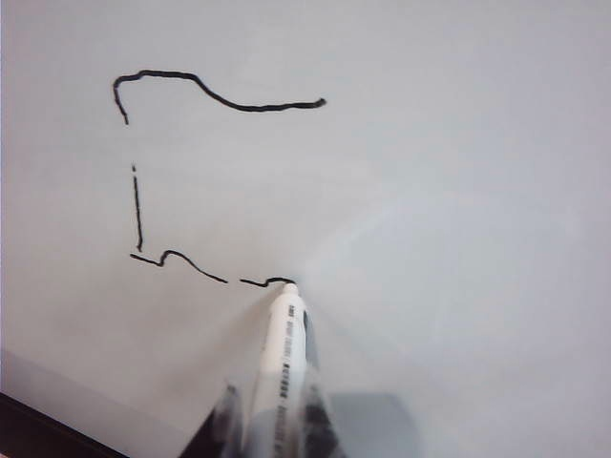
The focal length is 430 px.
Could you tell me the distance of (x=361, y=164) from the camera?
0.15 m

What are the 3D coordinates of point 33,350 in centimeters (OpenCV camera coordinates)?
(-20.2, 9.0, 31.7)

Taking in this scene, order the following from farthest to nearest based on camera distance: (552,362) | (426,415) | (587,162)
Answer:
1. (426,415)
2. (552,362)
3. (587,162)

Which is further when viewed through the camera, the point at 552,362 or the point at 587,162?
the point at 552,362

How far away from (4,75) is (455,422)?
0.26 meters

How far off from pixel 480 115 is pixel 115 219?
0.17 m

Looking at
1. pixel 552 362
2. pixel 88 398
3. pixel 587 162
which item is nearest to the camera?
pixel 587 162

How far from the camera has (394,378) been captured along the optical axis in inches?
7.37

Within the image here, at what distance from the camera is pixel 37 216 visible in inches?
9.51

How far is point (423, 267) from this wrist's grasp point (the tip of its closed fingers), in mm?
84

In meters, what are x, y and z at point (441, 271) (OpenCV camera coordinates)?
(0.047, 0.016, 0.156)

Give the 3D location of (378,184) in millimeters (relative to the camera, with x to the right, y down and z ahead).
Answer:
(24, -15, 152)

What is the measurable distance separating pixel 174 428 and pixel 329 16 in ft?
0.87

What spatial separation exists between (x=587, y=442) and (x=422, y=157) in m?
0.12

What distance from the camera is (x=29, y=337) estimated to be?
311mm

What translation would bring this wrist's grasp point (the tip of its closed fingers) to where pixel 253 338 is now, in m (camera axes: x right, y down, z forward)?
(-0.019, 0.017, 0.118)

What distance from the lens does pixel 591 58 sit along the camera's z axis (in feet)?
0.37

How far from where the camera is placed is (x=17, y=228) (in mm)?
255

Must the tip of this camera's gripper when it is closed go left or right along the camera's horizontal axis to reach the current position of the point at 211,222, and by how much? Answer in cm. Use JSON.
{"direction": "left", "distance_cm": 3.5}

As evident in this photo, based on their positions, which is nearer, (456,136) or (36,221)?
(456,136)

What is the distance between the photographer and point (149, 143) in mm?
186

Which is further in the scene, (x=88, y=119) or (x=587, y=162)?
(x=88, y=119)

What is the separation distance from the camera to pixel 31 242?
0.26 metres

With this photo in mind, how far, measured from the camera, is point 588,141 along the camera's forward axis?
4.76 inches

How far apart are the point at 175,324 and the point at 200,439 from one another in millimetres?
164

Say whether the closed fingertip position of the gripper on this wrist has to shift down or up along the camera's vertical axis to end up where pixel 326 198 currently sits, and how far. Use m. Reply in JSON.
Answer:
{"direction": "up", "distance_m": 0.048}

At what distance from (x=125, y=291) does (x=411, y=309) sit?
15.9cm
